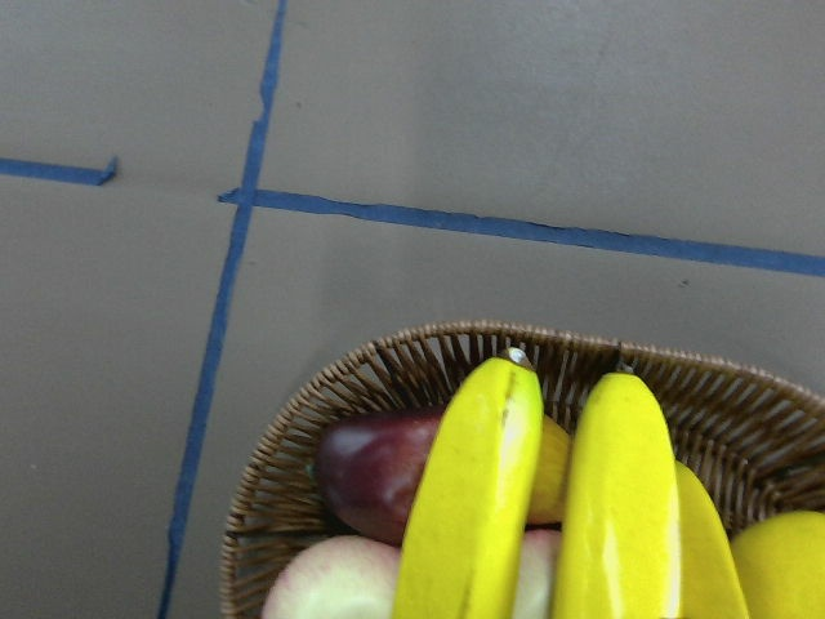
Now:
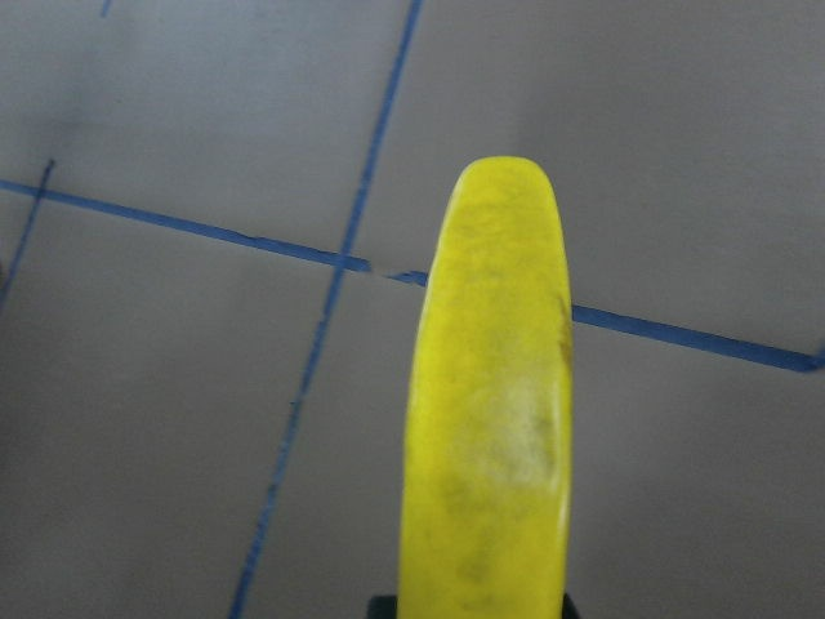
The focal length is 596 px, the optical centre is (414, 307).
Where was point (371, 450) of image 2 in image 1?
out of view
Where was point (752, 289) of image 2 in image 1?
[64, 116]
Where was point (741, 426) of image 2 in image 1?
[53, 237]
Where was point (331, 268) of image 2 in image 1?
out of view
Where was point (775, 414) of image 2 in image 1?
[77, 223]
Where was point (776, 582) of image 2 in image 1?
[74, 363]
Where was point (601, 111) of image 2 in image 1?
out of view
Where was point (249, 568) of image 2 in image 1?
out of view
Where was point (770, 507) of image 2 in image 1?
[71, 302]
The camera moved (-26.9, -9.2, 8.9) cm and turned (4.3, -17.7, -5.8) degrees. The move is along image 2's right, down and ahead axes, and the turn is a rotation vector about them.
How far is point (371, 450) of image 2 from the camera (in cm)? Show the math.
In image 1: out of view, so can't triangulate
Depth ~ 40.7 cm
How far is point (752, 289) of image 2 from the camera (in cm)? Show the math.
In image 1: (64, 116)
Lens distortion: small
With the camera's turn undone = (64, 116) rotated by (-4.3, 17.7, 5.8) degrees = (299, 162)
Disparity in x = 299 - 752 = -453 px
Pixels from centre = 299 - 414 = -115 px
Depth = (focal length * move right - pixels from centre * move ahead) / disparity = (596 * (-26.9) - (-115) * 8.9) / (-453) = (-16032.4 - (-1023.5)) / (-453) = -15008.9 / (-453) = 33.1 cm
